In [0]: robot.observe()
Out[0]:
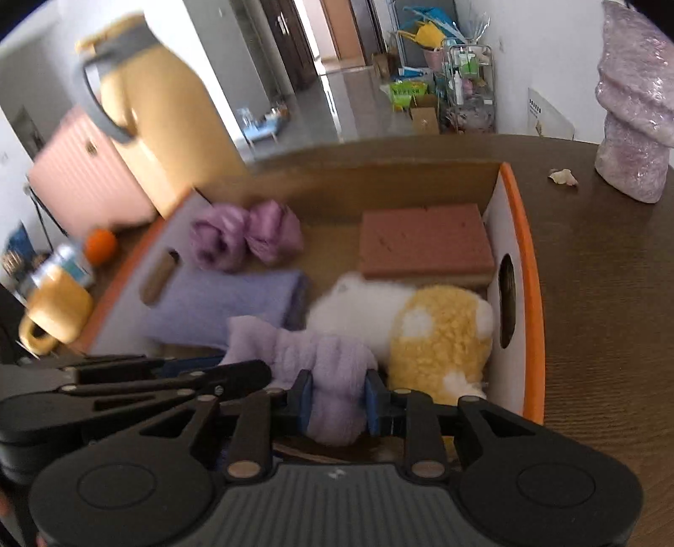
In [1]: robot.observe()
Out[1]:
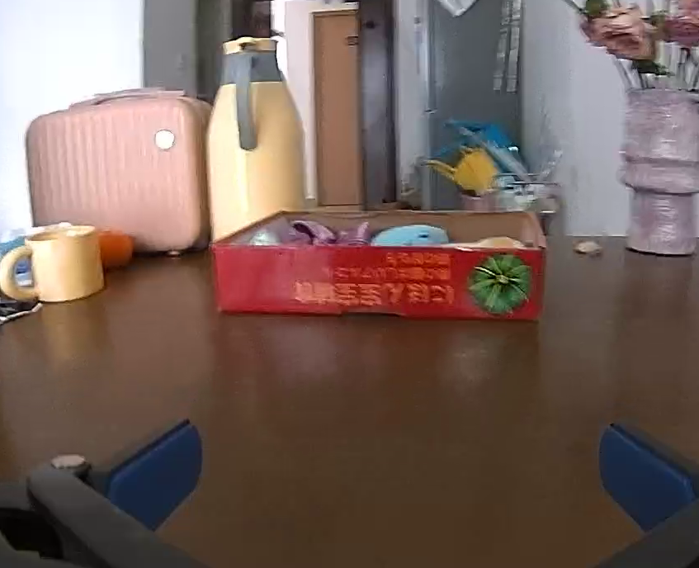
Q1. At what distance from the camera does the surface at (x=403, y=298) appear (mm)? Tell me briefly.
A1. 568 mm.

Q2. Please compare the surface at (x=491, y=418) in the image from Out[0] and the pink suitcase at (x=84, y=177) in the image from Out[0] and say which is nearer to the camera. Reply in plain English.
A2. Should be the surface at (x=491, y=418) in the image from Out[0].

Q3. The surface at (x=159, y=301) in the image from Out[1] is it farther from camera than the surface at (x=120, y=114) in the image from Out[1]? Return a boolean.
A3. False

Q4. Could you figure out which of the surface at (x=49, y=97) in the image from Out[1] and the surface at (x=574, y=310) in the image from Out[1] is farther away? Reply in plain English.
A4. Looks like the surface at (x=49, y=97) in the image from Out[1].

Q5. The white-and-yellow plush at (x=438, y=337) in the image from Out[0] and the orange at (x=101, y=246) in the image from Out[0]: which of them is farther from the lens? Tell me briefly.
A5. I'd go with the orange.

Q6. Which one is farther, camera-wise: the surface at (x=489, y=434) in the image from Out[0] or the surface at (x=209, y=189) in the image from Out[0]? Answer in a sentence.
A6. That would be the surface at (x=209, y=189) in the image from Out[0].

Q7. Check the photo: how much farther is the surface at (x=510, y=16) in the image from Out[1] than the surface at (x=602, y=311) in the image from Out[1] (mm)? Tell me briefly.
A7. Estimated 2451 mm.

